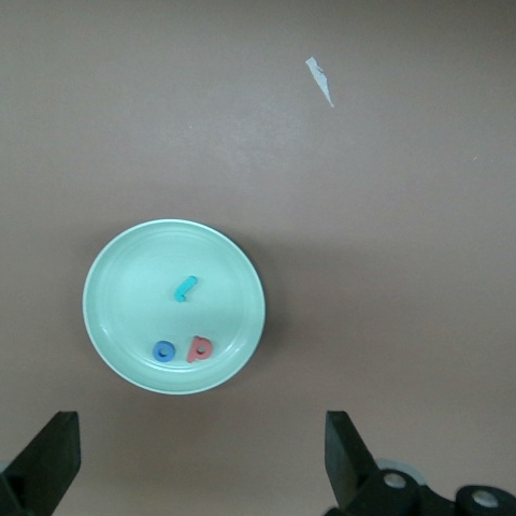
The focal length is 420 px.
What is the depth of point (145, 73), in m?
0.431
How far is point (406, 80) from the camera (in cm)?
42.5
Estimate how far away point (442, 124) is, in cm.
43.2
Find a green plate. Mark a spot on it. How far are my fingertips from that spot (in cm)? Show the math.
Where the fingertips would meet: at (204, 420), depth ≈ 16.4 cm
Green plate: at (173, 282), depth ≈ 46.9 cm
Forward = object depth − fingertip depth = 46.9 − 16.4 = 30.5 cm
Right of the fingertips ≈ -5.3 cm
Down from the fingertips ≈ -4.0 cm
Total distance = √(forward² + right² + down²) = √(30.5² + (-5.3)² + (-4.0)²) = 31.2 cm
